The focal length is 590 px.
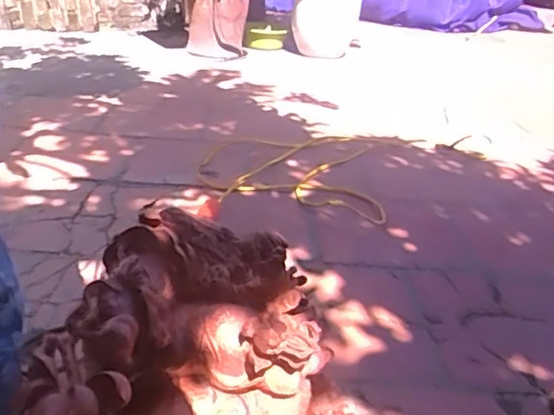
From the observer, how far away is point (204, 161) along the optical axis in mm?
1564

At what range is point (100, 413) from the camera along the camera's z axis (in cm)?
41.3

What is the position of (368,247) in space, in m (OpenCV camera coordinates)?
(0.189, 0.083, 1.241)

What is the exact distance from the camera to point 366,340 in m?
0.956

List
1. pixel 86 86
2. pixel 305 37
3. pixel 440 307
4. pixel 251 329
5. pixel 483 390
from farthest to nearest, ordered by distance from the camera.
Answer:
pixel 305 37
pixel 86 86
pixel 440 307
pixel 483 390
pixel 251 329

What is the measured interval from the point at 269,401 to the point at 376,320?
0.527 metres

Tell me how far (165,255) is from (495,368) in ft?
1.927

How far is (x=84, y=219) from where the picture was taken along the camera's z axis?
126.3cm

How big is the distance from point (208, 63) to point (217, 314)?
88.42 inches

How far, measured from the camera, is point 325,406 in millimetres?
651

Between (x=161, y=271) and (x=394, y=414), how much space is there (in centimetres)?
41.5

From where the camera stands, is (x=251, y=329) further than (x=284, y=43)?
No

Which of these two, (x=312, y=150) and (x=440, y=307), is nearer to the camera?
(x=440, y=307)

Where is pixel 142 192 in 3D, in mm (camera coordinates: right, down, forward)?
(-315, -35, 1372)

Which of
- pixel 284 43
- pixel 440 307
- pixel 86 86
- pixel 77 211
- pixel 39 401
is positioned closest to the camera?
pixel 39 401

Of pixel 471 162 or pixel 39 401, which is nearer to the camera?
pixel 39 401

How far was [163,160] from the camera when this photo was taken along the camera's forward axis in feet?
5.042

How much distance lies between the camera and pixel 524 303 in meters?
1.116

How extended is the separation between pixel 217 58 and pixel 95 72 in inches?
23.13

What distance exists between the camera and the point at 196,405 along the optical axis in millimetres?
479

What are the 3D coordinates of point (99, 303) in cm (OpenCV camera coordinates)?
(-15.0, 8.1, 49.4)

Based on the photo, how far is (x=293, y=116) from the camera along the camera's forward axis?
1.946m

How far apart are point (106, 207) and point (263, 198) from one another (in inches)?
14.24
